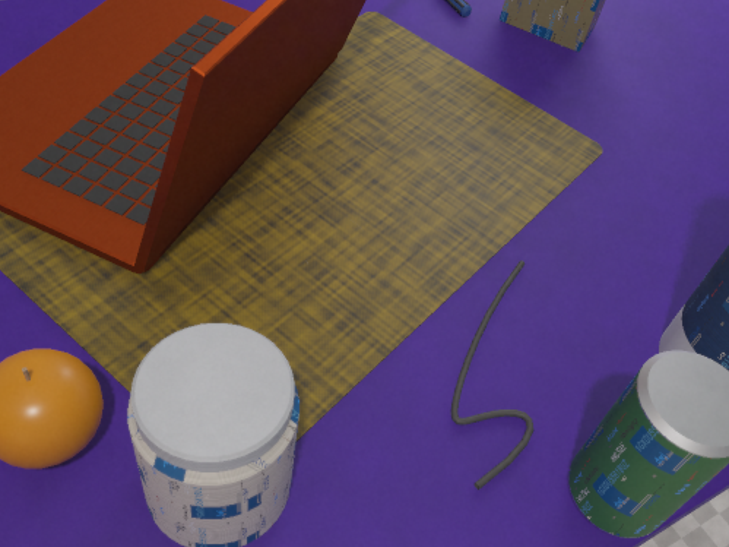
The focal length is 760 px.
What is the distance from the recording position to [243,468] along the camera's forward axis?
372mm

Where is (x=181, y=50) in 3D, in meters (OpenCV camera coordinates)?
(-0.171, -0.209, 0.718)

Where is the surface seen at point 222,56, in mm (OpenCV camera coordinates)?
(-75, -115, 405)

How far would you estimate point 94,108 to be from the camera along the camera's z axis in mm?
652

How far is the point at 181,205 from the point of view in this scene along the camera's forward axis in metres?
0.534

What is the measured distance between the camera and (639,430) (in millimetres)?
409

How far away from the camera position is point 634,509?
447mm

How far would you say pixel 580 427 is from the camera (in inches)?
20.80

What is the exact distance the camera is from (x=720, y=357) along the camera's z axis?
0.515 meters

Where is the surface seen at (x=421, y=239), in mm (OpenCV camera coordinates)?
(47, -28, 621)

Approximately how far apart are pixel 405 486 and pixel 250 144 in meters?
0.305

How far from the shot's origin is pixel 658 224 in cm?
67.0

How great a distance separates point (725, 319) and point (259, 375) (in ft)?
1.030

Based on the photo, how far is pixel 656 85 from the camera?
0.808m
